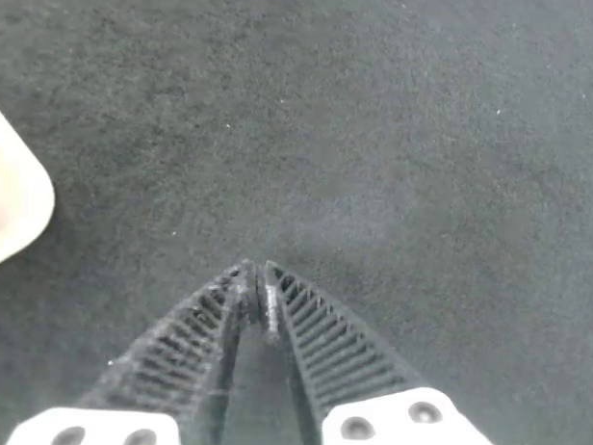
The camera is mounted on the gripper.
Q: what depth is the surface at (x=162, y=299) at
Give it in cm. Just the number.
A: 14.5
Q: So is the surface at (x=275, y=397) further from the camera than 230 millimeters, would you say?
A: No
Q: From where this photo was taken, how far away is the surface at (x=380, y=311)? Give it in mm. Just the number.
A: 161
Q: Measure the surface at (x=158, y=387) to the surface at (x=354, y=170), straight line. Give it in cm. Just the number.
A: 10.9
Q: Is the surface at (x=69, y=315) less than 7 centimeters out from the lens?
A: No
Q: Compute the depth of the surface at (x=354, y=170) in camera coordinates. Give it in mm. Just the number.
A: 168
